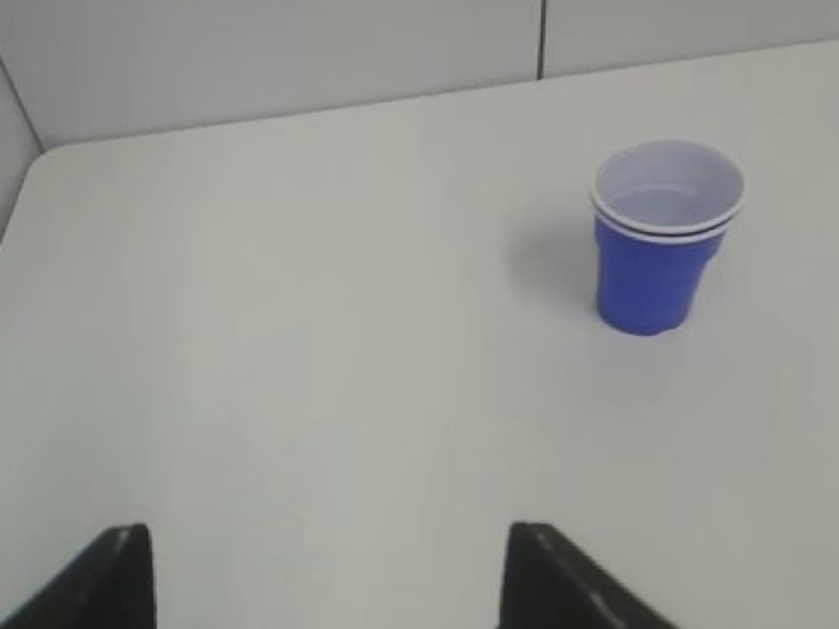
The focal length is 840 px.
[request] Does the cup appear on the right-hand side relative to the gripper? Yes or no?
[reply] Yes
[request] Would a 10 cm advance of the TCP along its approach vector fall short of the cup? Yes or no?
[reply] Yes
